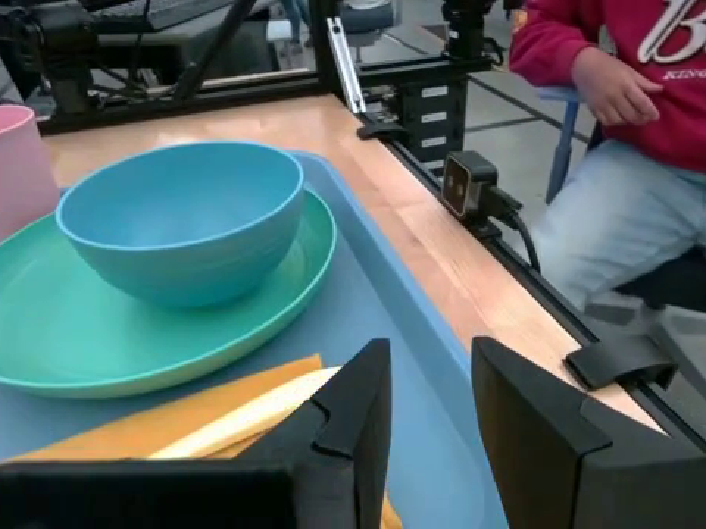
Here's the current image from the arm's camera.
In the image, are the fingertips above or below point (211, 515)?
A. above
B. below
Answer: A
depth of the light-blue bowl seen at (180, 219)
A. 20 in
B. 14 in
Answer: B
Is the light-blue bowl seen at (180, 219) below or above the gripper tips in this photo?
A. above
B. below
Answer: A
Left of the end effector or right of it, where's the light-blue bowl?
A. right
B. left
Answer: B
